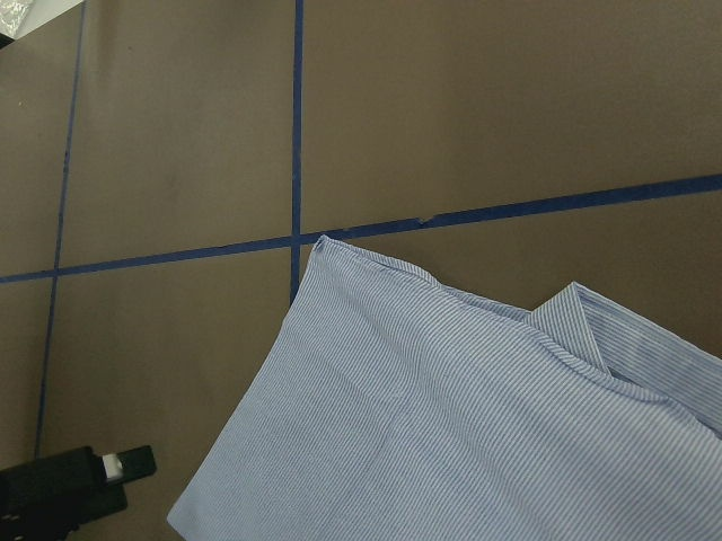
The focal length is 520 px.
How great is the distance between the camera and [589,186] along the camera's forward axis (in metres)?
0.35

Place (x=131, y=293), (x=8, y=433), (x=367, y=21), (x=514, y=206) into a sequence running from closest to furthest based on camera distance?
(x=514, y=206)
(x=367, y=21)
(x=131, y=293)
(x=8, y=433)

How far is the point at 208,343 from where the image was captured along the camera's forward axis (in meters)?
0.52

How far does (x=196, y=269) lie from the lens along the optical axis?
1.770ft

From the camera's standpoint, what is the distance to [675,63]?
0.34 meters

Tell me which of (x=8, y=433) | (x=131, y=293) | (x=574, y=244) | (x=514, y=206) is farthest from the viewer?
(x=8, y=433)

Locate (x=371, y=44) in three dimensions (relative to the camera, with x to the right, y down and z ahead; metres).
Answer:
(0.008, -0.201, 0.468)

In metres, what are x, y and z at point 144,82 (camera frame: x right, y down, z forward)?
(-0.267, -0.229, 0.641)

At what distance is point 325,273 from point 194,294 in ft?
0.56

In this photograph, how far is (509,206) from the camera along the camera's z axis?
381 millimetres

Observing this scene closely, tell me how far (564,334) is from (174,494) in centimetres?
39.8

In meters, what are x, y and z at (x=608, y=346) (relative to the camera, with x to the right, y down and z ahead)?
(0.157, 0.050, 0.333)

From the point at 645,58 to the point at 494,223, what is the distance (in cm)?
14.7

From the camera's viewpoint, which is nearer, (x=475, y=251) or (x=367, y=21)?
(x=475, y=251)

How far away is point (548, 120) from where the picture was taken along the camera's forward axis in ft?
1.23

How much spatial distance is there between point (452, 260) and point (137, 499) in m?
0.41

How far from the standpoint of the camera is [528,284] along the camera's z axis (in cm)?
36.8

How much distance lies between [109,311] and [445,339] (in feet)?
1.39

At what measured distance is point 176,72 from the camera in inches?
24.10

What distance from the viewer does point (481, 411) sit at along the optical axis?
13.79 inches

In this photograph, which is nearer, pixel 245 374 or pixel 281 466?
pixel 281 466

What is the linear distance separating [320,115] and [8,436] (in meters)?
0.59

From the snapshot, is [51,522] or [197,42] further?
[197,42]
